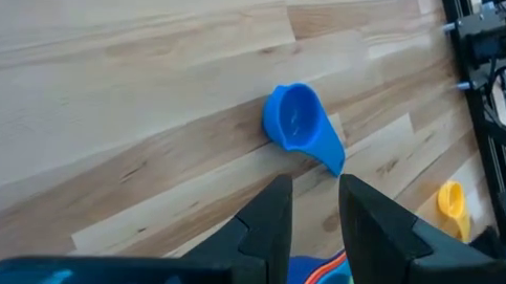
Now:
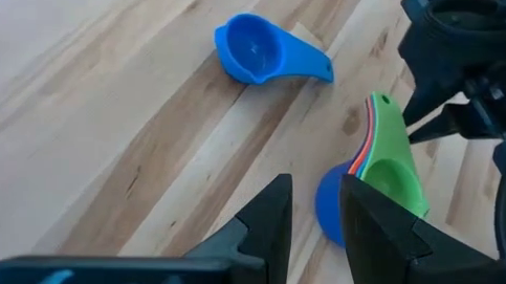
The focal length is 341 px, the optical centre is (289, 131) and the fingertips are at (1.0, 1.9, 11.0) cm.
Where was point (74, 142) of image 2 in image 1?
[106, 108]
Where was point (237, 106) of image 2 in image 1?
[253, 155]
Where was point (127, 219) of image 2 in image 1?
[107, 202]
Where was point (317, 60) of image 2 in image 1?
[336, 152]
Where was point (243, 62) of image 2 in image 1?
[283, 123]
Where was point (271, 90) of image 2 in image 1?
[288, 158]
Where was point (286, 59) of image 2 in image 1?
[315, 140]
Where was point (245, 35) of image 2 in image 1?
[296, 102]
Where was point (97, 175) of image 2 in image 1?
[105, 150]
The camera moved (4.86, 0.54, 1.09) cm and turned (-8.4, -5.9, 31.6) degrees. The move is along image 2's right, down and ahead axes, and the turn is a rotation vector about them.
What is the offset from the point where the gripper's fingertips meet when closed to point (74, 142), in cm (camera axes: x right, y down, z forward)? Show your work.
Same point in image 1: (106, 108)
Lens distortion: small
Corrected for the turn = (106, 108) rotated by (8.4, 5.9, -31.6) degrees = (149, 148)
Parallax in x = 149 − 74 = 75 px
Pixels from centre = 149 − 289 = -140 px
Depth = (focal length × move right − pixels from centre × move ahead) ÷ parallax = (341 × 4.86 − (-140) × 1.09) ÷ 75 = (1657.26 − (-152.6)) ÷ 75 = 1809.86 ÷ 75 = 24.1 cm
Right of the camera = (x − centre x) × depth ÷ focal length = (74 − 289) × 24.1 ÷ 341 = -15.2 cm
Down from the camera = (y − centre y) × depth ÷ focal length = (142 − 131) × 24.1 ÷ 341 = 0.8 cm
Offset = (right, down, depth) − fingertips = (-15.2, 0.8, 24.1) − (1.0, 1.9, 11.0) = (-16.2, -1.1, 13.1) cm
Is that point where the fingertips would close? no
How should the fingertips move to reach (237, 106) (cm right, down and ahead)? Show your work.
Same point in image 1: (253, 155)
Lens distortion: small
Corrected for the turn = (253, 155) rotated by (8.4, 5.9, -31.6) degrees = (291, 113)
Parallax in x = 291 − 237 = 54 px
Pixels from centre = 291 − 289 = 2 px
Depth = (focal length × move right − pixels from centre × move ahead) ÷ parallax = (341 × 4.86 − 2 × 1.09) ÷ 54 = (1657.26 − 2.18) ÷ 54 = 1655.08 ÷ 54 = 30.6 cm
Right of the camera = (x − centre x) × depth ÷ focal length = (237 − 289) × 30.6 ÷ 341 = -4.7 cm
Down from the camera = (y − centre y) × depth ÷ focal length = (106 − 131) × 30.6 ÷ 341 = -2.2 cm
Offset = (right, down, depth) − fingertips = (-4.7, -2.2, 30.6) − (1.0, 1.9, 11.0) = (-5.7, -4.1, 19.6) cm
Is that point where the fingertips would close? no
